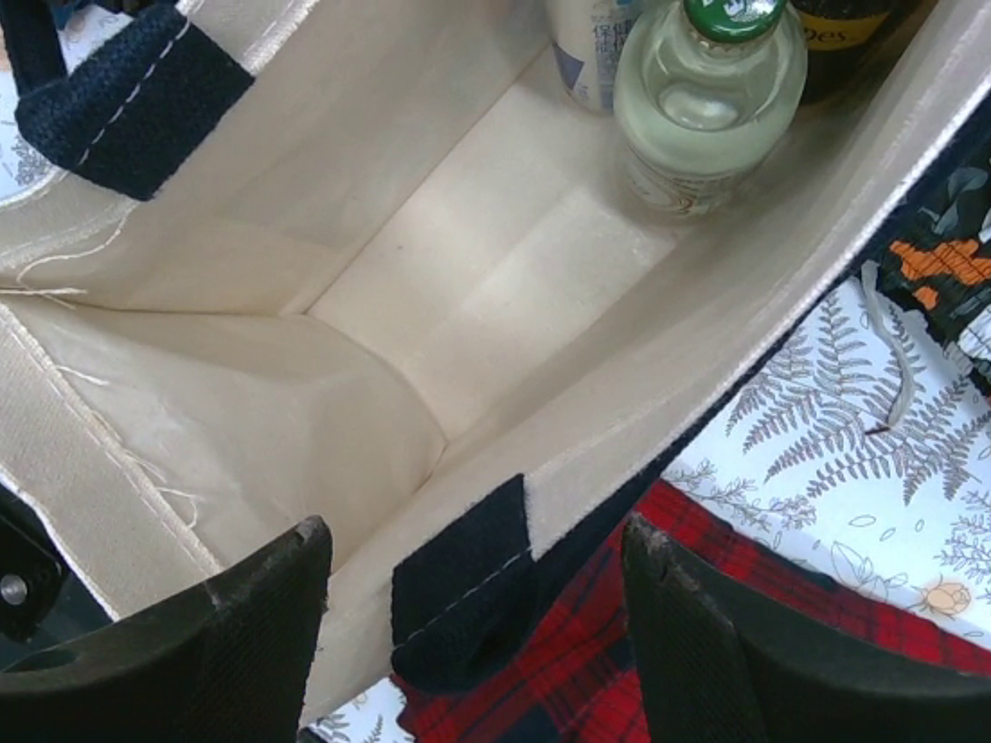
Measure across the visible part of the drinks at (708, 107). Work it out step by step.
Real size ≈ 6.2 cm
Edges: (614, 107), (797, 107)
Size in the image = 797 - 614 = 183 px
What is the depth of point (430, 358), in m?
0.383
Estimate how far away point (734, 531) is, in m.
0.334
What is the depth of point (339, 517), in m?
0.228
